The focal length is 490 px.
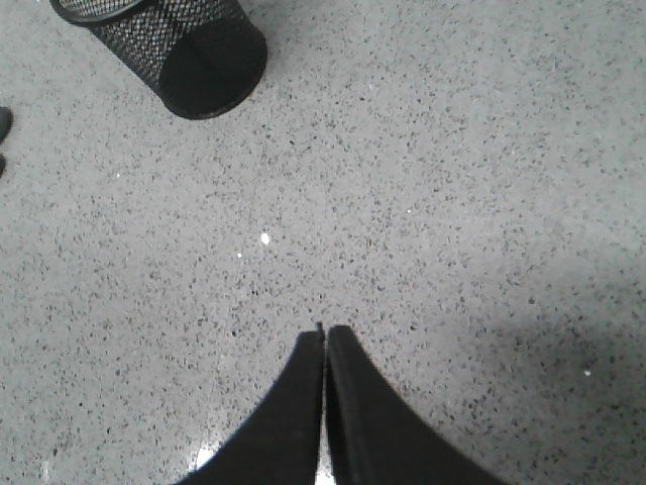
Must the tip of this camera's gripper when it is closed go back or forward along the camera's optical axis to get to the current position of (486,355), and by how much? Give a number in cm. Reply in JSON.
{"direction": "forward", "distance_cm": 11.2}

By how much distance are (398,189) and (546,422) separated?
0.132 m

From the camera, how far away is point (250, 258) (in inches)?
11.18

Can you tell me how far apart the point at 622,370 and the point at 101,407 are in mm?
263

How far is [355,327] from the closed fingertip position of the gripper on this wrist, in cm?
13.6

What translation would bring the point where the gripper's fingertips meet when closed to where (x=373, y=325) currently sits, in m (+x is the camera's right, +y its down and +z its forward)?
(0.023, 0.015, 0.132)

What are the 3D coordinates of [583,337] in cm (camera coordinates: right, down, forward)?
(11.3, 4.7, 22.0)

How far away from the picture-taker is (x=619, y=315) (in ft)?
0.718

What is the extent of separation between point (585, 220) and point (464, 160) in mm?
66

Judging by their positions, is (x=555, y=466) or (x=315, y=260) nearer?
(x=555, y=466)

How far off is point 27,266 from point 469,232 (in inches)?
11.20

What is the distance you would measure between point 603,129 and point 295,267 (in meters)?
0.173

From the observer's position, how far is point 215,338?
27.2 cm

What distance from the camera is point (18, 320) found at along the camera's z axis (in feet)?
1.045

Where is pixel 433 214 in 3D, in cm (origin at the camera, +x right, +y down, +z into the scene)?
(5.6, -0.9, 26.0)

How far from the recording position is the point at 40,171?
0.361m

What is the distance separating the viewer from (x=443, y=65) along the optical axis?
291 mm

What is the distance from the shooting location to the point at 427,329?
241 mm

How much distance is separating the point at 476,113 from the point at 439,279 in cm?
9.6

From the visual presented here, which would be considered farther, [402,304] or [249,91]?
[249,91]

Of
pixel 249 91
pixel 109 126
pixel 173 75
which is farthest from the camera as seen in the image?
pixel 109 126

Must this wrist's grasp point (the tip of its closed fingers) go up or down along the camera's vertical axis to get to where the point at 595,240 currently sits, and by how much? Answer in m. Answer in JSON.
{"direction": "up", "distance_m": 0.028}

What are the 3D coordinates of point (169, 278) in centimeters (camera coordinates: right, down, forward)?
(-9.4, 2.8, 29.6)

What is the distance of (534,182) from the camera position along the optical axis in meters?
0.250

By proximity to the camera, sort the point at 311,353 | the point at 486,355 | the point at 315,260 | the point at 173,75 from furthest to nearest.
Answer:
the point at 173,75 > the point at 315,260 > the point at 486,355 > the point at 311,353

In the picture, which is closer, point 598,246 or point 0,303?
point 598,246

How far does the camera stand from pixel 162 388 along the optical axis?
0.272 m
